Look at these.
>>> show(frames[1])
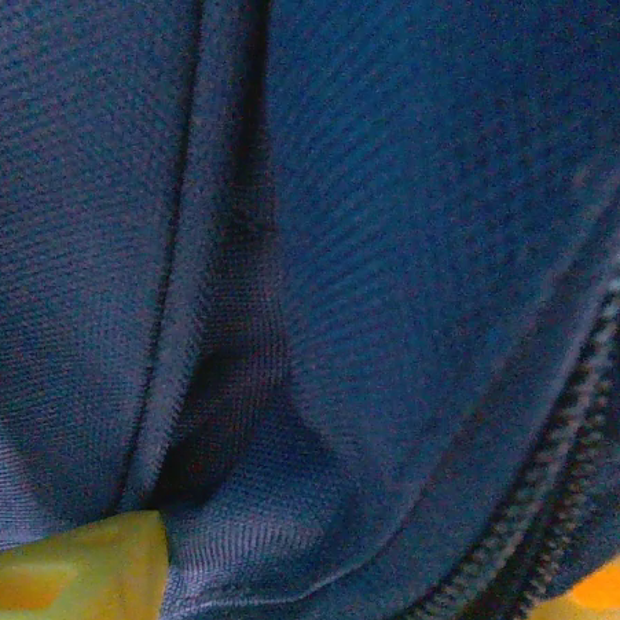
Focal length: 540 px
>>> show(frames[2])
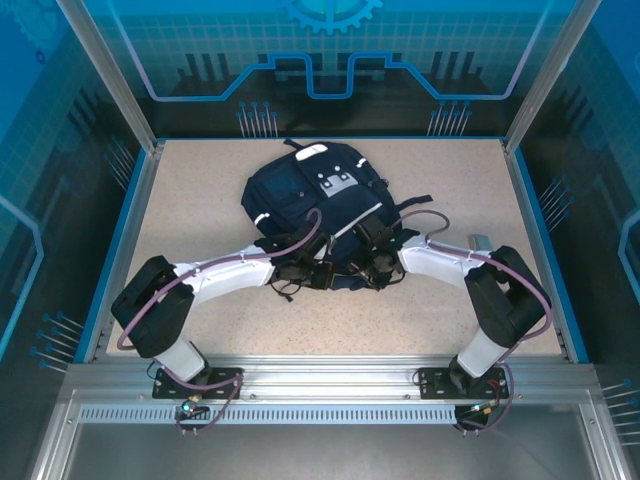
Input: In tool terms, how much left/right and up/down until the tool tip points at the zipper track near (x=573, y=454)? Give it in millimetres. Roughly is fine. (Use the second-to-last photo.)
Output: About 29 mm right and 34 mm up.
